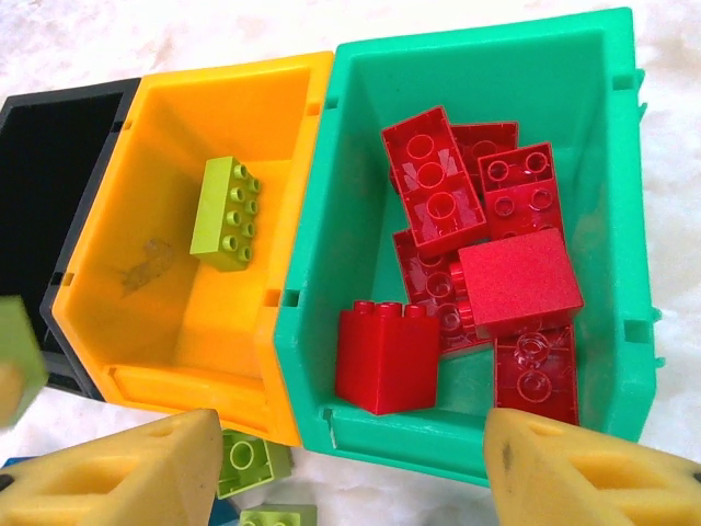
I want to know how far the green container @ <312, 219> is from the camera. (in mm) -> approximately 171 millimetres
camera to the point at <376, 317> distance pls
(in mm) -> approximately 172 millimetres
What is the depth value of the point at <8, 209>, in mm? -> approximately 284 millimetres
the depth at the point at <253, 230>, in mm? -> approximately 273 millimetres
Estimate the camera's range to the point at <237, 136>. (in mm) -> approximately 269 millimetres
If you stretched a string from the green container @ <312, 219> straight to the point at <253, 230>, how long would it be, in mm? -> approximately 112 millimetres
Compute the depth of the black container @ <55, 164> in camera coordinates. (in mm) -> approximately 312 millimetres
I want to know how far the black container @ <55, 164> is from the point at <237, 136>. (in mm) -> approximately 151 millimetres
